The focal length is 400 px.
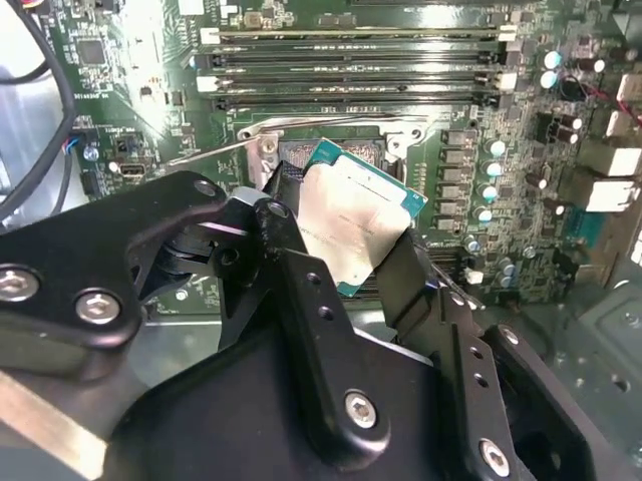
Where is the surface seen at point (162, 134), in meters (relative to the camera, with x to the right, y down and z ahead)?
(-0.088, -0.057, 0.220)

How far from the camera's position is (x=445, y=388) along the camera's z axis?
8.5 cm

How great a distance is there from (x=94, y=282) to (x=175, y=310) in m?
0.218

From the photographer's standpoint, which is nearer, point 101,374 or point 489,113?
point 101,374

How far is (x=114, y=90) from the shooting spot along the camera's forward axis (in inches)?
8.23

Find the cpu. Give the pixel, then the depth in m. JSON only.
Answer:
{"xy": [357, 224], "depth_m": 0.150}

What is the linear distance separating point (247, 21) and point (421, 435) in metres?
0.198

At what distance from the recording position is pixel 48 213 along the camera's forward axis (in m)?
0.253

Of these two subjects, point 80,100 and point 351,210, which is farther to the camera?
point 80,100

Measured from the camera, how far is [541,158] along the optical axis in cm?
23.3

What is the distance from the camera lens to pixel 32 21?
18.6 cm

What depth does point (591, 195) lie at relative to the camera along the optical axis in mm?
212

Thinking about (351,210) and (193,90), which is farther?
(193,90)

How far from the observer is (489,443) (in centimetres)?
7.1

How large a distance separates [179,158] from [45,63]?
8.0cm

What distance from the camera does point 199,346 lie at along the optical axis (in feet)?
0.814

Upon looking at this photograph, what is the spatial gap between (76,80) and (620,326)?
0.310 m

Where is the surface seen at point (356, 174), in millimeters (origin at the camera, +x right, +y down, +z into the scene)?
(13, -22, 142)
